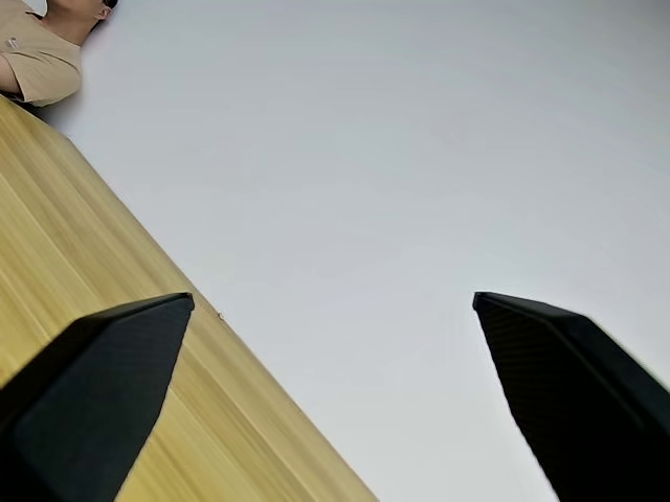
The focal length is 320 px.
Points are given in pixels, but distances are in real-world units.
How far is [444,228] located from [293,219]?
0.349 m

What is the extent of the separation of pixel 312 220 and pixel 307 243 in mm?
57

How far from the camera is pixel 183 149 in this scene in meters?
0.811

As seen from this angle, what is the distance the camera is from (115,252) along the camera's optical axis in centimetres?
60.4

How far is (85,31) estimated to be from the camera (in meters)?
0.888

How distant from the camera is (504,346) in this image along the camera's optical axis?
8.4 cm

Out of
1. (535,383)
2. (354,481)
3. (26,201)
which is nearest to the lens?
(535,383)

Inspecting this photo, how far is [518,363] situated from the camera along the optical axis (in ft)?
0.253

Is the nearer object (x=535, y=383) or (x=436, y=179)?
(x=535, y=383)

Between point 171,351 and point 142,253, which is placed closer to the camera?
point 171,351

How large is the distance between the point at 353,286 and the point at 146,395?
650mm

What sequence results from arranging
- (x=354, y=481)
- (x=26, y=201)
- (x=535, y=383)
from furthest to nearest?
(x=354, y=481)
(x=26, y=201)
(x=535, y=383)

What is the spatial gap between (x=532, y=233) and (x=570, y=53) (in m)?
0.459

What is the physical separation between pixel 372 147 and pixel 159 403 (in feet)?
2.505

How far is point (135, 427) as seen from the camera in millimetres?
72

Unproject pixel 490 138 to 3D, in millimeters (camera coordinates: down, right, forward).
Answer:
(-311, 361, 739)

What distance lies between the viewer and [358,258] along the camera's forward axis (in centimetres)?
72.8

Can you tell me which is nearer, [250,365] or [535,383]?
[535,383]

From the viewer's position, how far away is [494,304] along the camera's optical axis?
0.283ft

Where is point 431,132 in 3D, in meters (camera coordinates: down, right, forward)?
(-0.331, 0.229, 0.751)

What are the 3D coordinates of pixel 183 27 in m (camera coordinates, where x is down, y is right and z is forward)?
(-0.663, -0.408, 0.856)

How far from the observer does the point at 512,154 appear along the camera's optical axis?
0.729 metres

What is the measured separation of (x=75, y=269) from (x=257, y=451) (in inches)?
15.22
